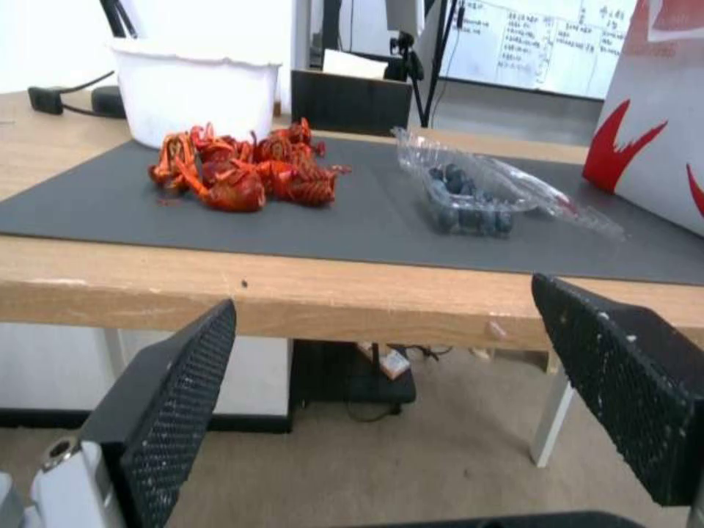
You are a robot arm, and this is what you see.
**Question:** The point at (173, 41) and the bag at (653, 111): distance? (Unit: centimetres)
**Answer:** 84.8 cm

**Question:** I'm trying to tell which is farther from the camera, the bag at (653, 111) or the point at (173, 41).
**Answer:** the point at (173, 41)

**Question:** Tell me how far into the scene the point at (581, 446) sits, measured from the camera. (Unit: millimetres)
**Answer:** 1217 mm

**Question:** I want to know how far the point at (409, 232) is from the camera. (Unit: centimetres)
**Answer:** 32.6 cm

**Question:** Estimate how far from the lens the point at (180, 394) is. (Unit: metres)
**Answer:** 0.085 m

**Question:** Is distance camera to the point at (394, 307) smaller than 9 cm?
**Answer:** no

